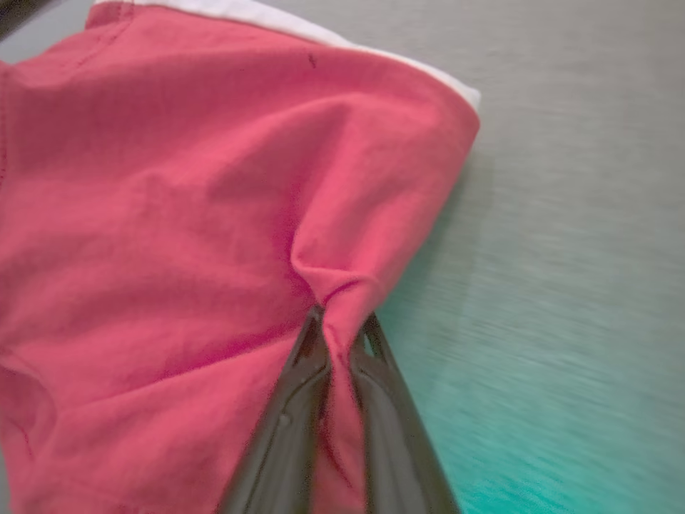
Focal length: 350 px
Can you tell how far point [454, 258] is from the camera? No need to be exact. Use a full sentence. The distance from the camera to point [454, 258] is 119 millimetres.
Point [551, 340] or point [574, 121]: which one is nearer the camera? Use a full sentence. Checking point [551, 340] against point [574, 121], the one with less depth is point [551, 340].
Estimate how far point [551, 340] lies from point [574, 121] in the physical scene. No need to be exact. Use a full sentence. The direct distance between point [574, 121] and point [551, 340] works out to 92 millimetres.
Answer this for the image: point [447, 305] closer to the camera than point [586, 129]? Return a boolean. True
Report the depth value at point [504, 71]. No need to be exact. Use a full sentence. From where the picture was taken, point [504, 71] is about 165 millimetres away.
Point [632, 101] — depth? No need to be exact. Use a full sentence. Seen from the camera, point [632, 101] lies at a depth of 142 millimetres.
How much is the distance from point [586, 129] to point [632, 101]? No need to be exact. Use a full sentence. The segment joining point [586, 129] and point [632, 101] has a length of 26 millimetres.
need distance point [454, 258] to point [504, 71]
No need to be exact. Use a full sentence. The real-world distance between point [454, 258] and point [504, 71] is approximately 102 millimetres.
